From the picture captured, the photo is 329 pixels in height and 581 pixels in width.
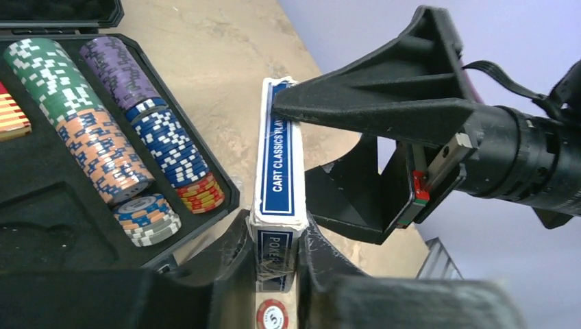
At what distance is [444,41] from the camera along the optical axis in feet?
0.476

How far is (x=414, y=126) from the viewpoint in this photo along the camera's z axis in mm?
123

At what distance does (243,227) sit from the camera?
0.108 m

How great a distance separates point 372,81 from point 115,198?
0.640ft

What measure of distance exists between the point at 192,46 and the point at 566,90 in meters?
0.416

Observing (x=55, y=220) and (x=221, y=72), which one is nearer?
(x=55, y=220)

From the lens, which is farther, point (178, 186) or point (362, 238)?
point (178, 186)

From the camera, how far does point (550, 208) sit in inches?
7.15

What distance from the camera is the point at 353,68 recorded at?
0.473 feet

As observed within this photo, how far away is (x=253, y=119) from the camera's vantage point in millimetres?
433

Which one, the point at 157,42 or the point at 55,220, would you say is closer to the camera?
the point at 55,220

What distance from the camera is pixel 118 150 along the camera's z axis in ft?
0.718

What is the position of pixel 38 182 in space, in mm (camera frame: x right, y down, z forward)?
(-171, 10, 194)

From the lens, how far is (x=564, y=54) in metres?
0.426

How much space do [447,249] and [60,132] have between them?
0.665m

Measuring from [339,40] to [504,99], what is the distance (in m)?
0.330

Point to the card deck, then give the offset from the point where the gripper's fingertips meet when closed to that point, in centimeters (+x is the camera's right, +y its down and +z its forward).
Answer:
(277, 164), offset (0.1, -2.6, -3.5)

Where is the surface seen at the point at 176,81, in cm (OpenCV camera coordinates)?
(-15.1, -10.8, 37.3)
